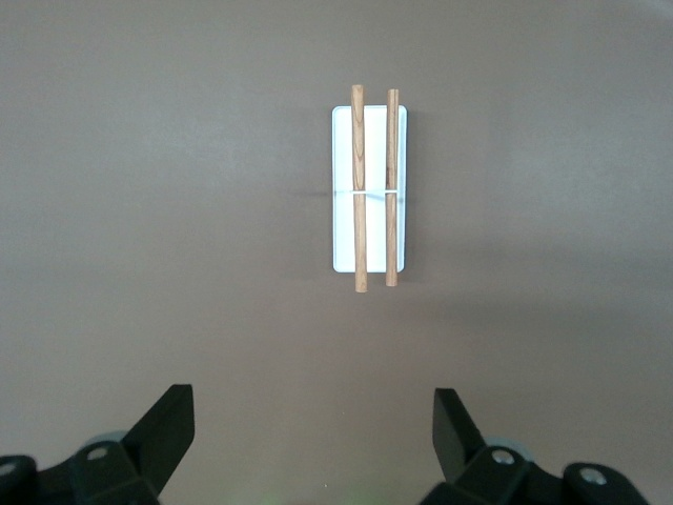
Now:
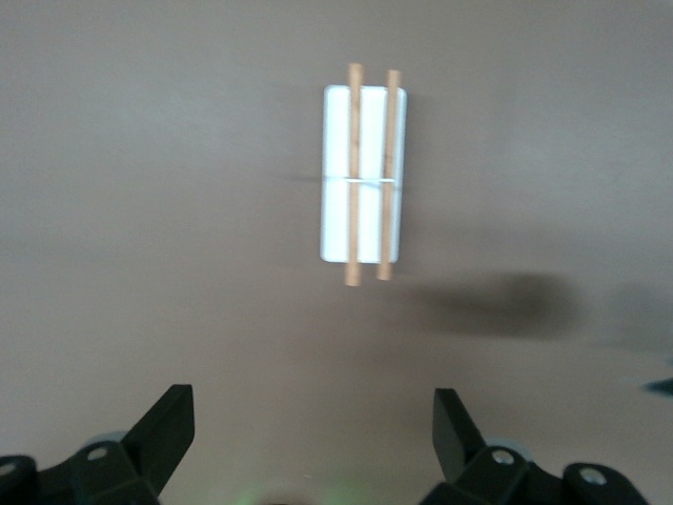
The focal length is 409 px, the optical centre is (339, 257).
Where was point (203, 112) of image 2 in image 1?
[219, 134]
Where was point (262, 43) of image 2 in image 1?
[273, 70]
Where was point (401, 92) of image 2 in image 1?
[401, 108]
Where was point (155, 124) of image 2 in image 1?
[175, 147]
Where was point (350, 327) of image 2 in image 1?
[361, 335]
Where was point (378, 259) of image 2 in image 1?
[385, 268]
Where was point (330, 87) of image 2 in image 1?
[337, 109]
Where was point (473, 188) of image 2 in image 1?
[476, 198]
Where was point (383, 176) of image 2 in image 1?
[386, 187]
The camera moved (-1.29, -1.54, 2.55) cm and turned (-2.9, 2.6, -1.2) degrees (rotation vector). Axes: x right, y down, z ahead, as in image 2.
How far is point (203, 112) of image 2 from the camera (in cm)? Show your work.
In image 1: (219, 134)
Lens distortion: small
With the camera's turn undone = (219, 134) rotated by (2.9, -2.6, 1.2) degrees = (199, 106)
Shift in y = 106 - 112 = -6 px, too small to triangulate
Depth by eye ~ 54.2 cm
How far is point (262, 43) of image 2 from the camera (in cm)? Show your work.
In image 1: (273, 70)
Lens distortion: small
With the camera's turn undone = (273, 70) rotated by (2.9, -2.6, 1.2) degrees = (256, 41)
Shift in x = 256 - 262 = -6 px, too small to triangulate
Depth by eye ~ 52.6 cm
